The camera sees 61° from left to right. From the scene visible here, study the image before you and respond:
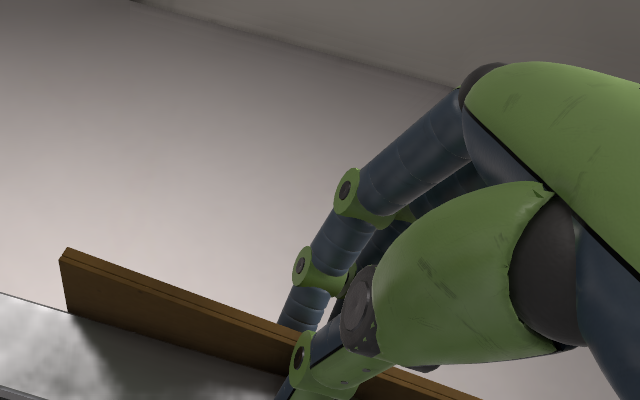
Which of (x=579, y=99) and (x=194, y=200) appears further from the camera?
(x=194, y=200)

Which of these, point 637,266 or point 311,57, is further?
point 311,57

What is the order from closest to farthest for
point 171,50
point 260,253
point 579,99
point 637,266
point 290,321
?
1. point 637,266
2. point 579,99
3. point 290,321
4. point 260,253
5. point 171,50

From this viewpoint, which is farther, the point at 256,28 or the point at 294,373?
the point at 256,28

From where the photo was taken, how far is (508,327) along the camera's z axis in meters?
0.082

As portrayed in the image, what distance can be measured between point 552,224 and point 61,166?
1.942 m

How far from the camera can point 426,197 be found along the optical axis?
0.565ft

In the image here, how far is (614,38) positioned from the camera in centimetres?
202.1

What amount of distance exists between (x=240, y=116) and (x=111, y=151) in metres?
0.479

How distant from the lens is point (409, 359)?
0.376 feet

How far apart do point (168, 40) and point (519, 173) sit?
2383 mm

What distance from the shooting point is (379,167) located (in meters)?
0.155

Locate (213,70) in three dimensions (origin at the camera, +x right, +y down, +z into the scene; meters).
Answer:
(-0.428, -0.521, 2.203)

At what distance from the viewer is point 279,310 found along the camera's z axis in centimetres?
159.0

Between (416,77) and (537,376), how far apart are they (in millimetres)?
1314

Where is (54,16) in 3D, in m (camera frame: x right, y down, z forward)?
(-1.103, -0.763, 2.276)

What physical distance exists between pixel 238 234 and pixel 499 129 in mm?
1664

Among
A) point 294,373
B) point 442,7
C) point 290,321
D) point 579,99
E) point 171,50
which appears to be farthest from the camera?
point 171,50

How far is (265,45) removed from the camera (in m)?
2.351

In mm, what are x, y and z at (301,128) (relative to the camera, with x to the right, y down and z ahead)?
(-70, -270, 2067)

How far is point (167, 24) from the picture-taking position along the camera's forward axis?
2.347 metres

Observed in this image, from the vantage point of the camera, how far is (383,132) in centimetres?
211.6

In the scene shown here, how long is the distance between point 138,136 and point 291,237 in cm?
67.1
